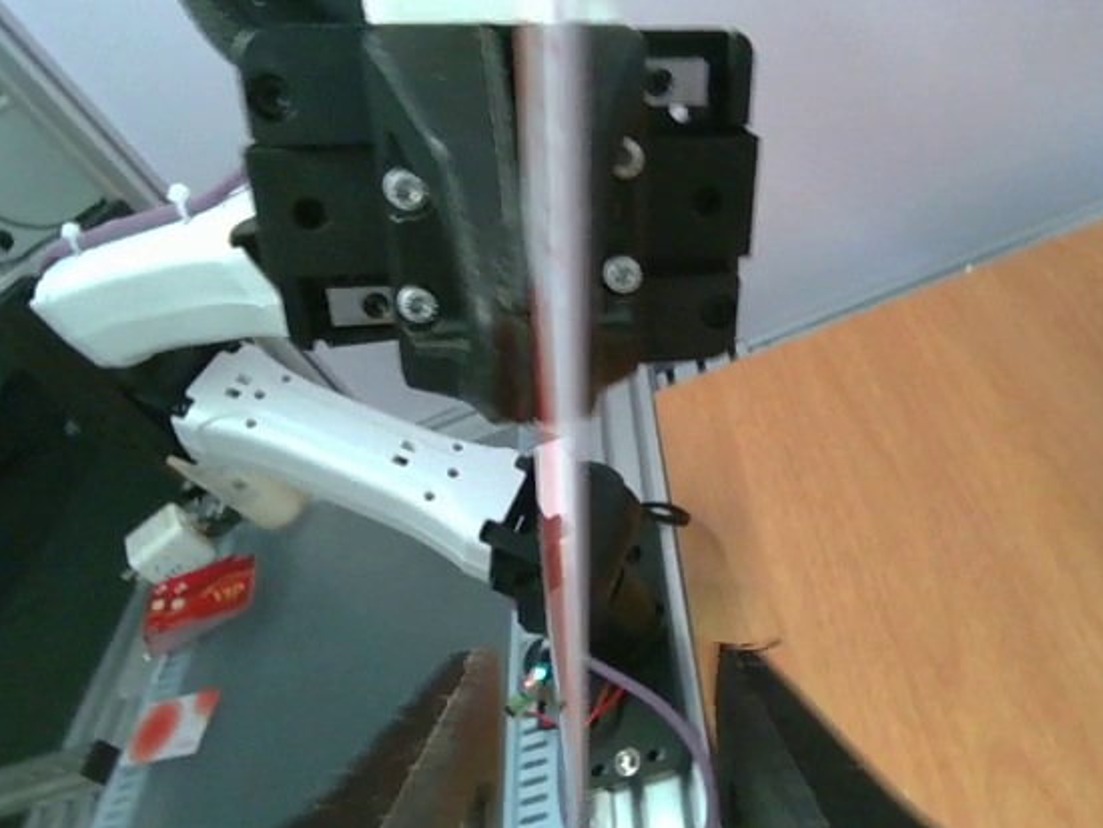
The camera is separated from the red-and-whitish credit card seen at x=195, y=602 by 70.3 cm.
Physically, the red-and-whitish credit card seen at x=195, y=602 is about 11.0 cm in length.
